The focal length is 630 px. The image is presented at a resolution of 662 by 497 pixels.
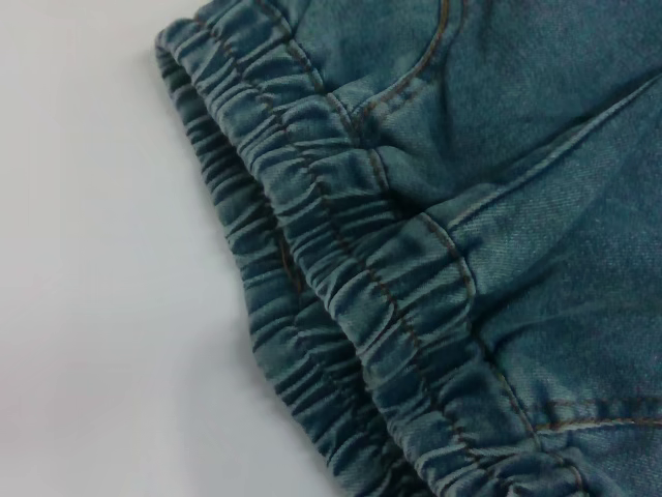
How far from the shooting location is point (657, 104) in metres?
0.24

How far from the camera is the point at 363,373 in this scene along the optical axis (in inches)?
8.32

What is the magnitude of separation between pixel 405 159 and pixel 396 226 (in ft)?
0.09

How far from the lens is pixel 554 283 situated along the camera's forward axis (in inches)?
8.83

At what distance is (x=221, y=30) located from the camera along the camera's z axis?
0.24 meters

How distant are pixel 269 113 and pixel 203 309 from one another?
0.248ft

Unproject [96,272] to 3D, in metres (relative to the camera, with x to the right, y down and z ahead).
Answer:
(-0.085, 0.008, 0.238)

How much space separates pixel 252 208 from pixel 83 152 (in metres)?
0.07

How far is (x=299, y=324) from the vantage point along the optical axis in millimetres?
224

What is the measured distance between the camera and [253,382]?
0.23 metres

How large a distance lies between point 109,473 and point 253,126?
132mm

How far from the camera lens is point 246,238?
0.23 meters

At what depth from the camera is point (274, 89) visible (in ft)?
0.76

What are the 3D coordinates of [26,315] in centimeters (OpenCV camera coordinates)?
(-11.0, 2.4, 23.5)

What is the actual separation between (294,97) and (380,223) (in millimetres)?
56

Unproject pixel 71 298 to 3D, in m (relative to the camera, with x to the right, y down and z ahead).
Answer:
(-0.094, 0.018, 0.236)

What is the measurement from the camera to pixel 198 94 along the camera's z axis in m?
0.24

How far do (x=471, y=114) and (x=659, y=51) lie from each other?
0.257 ft
